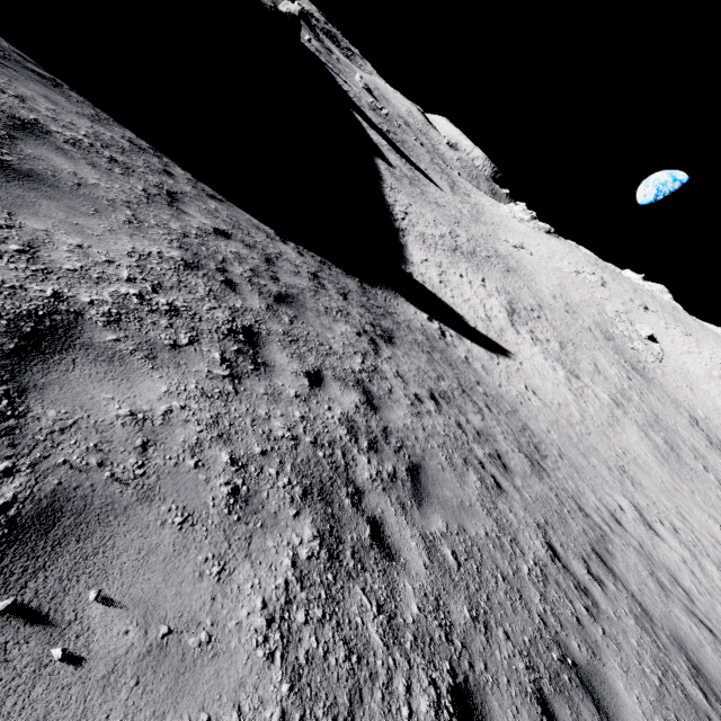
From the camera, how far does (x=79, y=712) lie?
4.51 ft

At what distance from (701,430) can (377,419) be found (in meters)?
43.1

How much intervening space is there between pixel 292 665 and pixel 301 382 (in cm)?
304

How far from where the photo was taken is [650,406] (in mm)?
29328

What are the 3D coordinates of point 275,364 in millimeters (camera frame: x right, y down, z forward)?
(-1075, 50, 4555)

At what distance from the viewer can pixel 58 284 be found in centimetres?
304

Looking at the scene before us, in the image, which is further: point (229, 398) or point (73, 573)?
point (229, 398)

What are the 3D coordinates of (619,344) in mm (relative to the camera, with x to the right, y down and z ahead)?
(31175, -1970, 43469)

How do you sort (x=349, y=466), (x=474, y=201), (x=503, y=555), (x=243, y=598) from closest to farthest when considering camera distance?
(x=243, y=598) < (x=349, y=466) < (x=503, y=555) < (x=474, y=201)

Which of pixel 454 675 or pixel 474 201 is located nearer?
pixel 454 675

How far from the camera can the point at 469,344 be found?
19094mm

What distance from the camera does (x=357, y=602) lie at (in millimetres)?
2607

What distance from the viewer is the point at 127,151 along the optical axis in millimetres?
6895

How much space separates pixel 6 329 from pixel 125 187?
166 inches

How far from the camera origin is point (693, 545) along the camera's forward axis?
1253 centimetres

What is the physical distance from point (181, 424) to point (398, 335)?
9.29 m

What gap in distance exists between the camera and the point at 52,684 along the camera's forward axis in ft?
4.54

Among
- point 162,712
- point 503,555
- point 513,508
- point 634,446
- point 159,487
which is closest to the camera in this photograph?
point 162,712

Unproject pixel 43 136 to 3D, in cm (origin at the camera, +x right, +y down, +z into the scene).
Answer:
(-429, -302, 488)

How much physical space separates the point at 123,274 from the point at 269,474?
8.76 ft

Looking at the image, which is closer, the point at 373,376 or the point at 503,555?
the point at 503,555

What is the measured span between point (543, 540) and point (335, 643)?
502 cm

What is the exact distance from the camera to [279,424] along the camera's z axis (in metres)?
3.63
